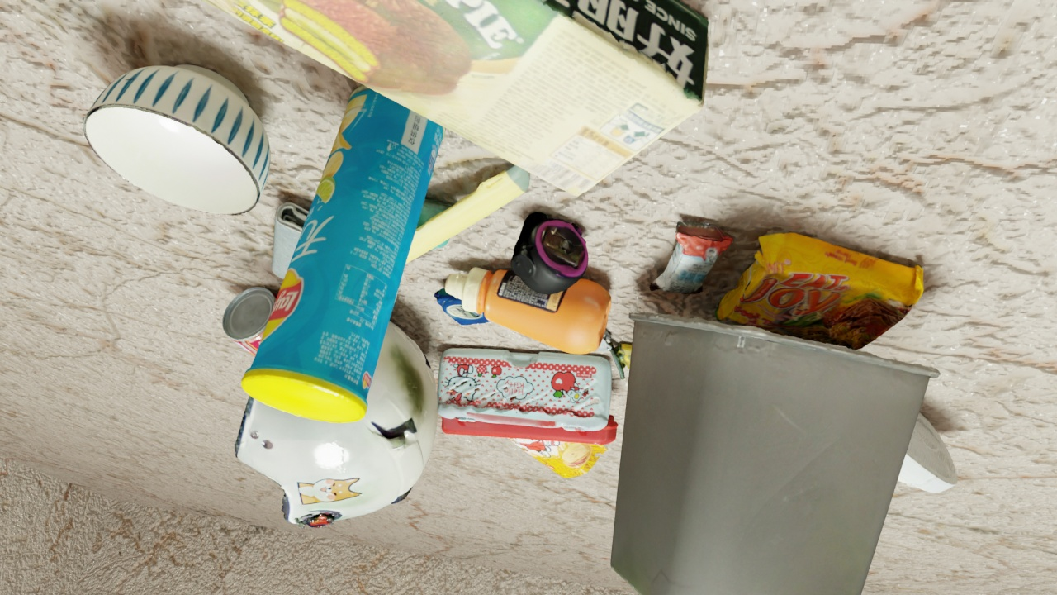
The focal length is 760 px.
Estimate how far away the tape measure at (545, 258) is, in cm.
59.2
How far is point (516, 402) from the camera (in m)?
0.822
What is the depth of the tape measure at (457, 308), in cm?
73.4
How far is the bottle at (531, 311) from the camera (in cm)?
67.7
